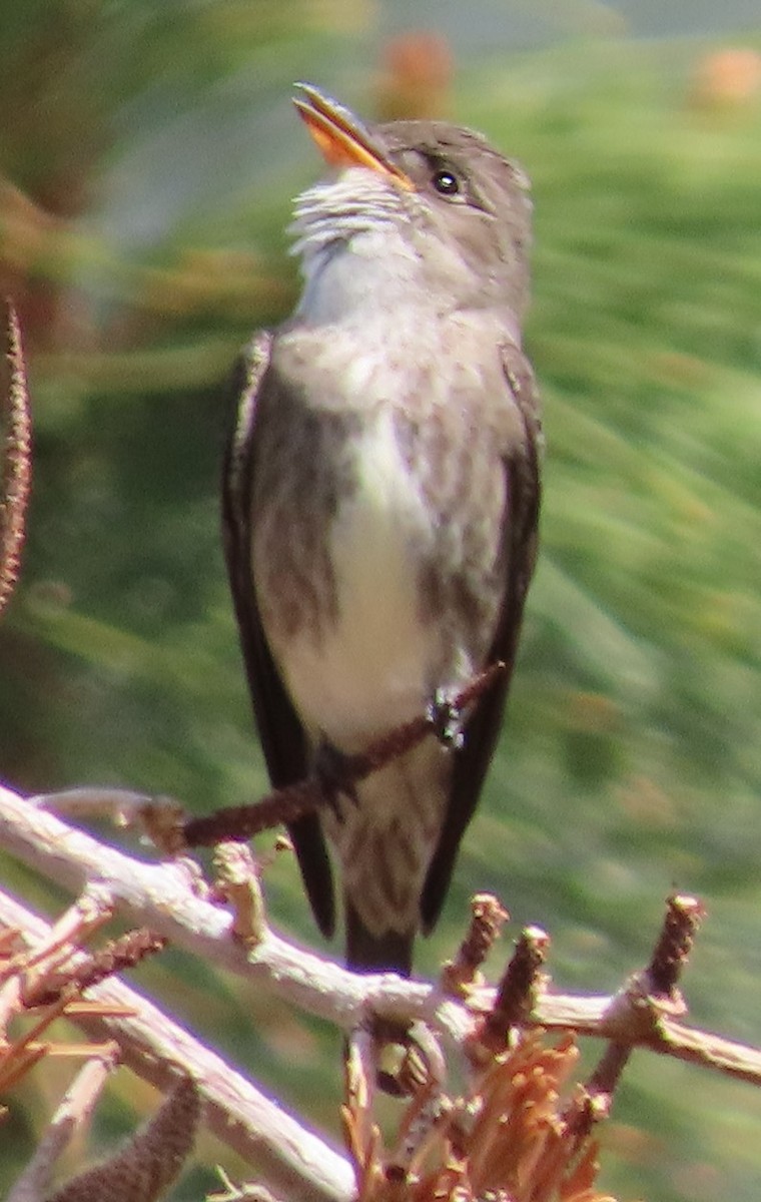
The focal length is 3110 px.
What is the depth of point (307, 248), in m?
0.56
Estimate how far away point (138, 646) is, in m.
0.54
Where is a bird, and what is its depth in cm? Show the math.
Position in the image: (385, 505)
Opposite edges: (366, 968), (409, 120)
Size in pixels = sqrt((409 - 366)^2 + (968 - 120)^2) = 849 px
True size ≈ 16.0 cm
Distance = focal length * true size / size in pixels = 3110 * 16.0 / 849 = 58.6 cm
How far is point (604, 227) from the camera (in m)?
0.54
